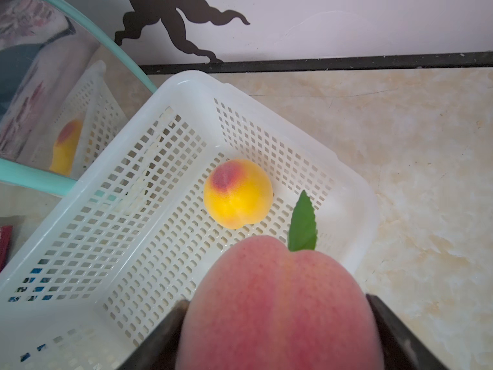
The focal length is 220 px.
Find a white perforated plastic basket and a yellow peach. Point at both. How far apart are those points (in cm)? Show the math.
White perforated plastic basket: pixel (121, 252), depth ≈ 29.4 cm
Yellow peach: pixel (237, 185), depth ≈ 23.7 cm
Offset across the image ≈ 18.8 cm
Depth offset = 29.4 - 23.7 = 5.7 cm
Distance = √(offset across the image² + depth offset²) = √(18.8² + 5.7²) = 19.6 cm
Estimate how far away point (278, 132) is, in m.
0.218
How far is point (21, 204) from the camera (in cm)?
34.8
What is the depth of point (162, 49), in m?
0.382
